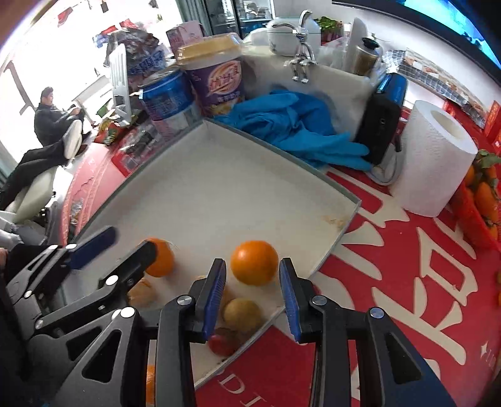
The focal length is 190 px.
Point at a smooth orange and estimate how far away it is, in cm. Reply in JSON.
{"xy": [254, 260], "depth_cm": 12.3}
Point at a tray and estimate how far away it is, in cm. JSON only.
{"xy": [218, 188], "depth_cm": 20.1}
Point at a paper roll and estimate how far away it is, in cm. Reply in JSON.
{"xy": [416, 193], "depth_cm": 13.9}
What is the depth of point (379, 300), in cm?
12.6
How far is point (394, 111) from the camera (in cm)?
12.7
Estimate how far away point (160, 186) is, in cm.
21.6
